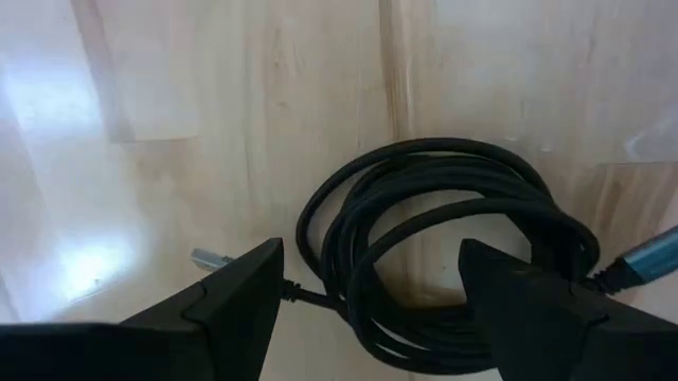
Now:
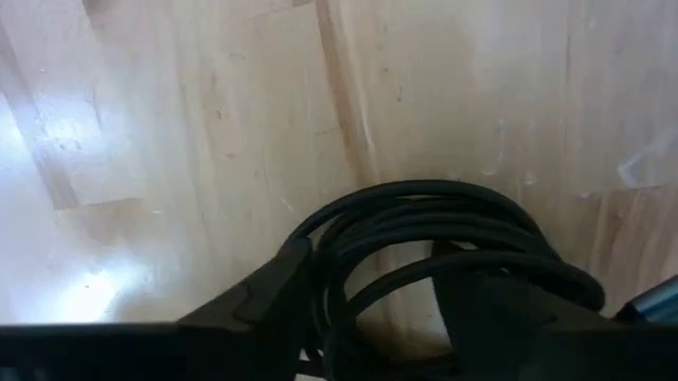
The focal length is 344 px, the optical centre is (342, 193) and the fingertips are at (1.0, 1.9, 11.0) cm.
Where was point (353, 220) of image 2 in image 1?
[385, 170]
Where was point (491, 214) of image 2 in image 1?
[507, 172]
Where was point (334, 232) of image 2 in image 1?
[367, 180]
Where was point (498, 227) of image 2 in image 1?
[511, 182]
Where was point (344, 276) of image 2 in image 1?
[370, 224]
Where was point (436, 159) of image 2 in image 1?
[467, 122]
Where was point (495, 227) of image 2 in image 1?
[508, 182]
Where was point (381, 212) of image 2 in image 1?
[412, 165]
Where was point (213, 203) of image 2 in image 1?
[259, 147]
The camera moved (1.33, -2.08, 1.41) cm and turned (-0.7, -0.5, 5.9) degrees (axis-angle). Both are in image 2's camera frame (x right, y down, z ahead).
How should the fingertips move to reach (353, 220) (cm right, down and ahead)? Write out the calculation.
Match in image 1: (385, 170)
Lens distortion: small
Without the rotation = (385, 170) rotated by (0.7, 0.5, -5.9) degrees = (385, 161)
Shift in y = 161 - 220 = -59 px
Pixels from centre = 161 - 193 = -32 px
Depth = (focal length · move down - pixels from centre · move ahead) / shift = (344 · (-2.08) - (-32) · 1.41) / (-59) = (-715.52 - (-45.12)) / (-59) = -670.4 / (-59) = 11.4 cm
Right of the camera = (x - centre x) · depth / focal length = (353 - 342) · 11.4 / 344 = 0.4 cm
Down from the camera = (y - centre y) · depth / focal length = (220 - 193) · 11.4 / 344 = 0.9 cm
From the fingertips = (right, down, depth) - fingertips = (0.4, 0.9, 11.4) - (1.0, 1.9, 11.0) = (-0.6, -1.0, 0.4) cm
Between the fingers? maybe
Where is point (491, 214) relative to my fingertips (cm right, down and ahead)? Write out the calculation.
Match in image 1: (507, 172)
Lens distortion: small
Without the rotation = (507, 172) rotated by (0.7, 0.5, -5.9) degrees = (508, 151)
Shift in y = 151 - 214 = -63 px
Pixels from centre = 151 - 193 = -42 px
Depth = (focal length · move down - pixels from centre · move ahead) / shift = (344 · (-2.08) - (-42) · 1.41) / (-63) = (-715.52 - (-59.22)) / (-63) = -656.3 / (-63) = 10.4 cm
Right of the camera = (x - centre x) · depth / focal length = (491 - 342) · 10.4 / 344 = 4.5 cm
Down from the camera = (y - centre y) · depth / focal length = (214 - 193) · 10.4 / 344 = 0.6 cm
From the fingertips = (right, down, depth) - fingertips = (4.5, 0.6, 10.4) - (1.0, 1.9, 11.0) = (3.5, -1.3, -0.6) cm
Between the fingers? maybe
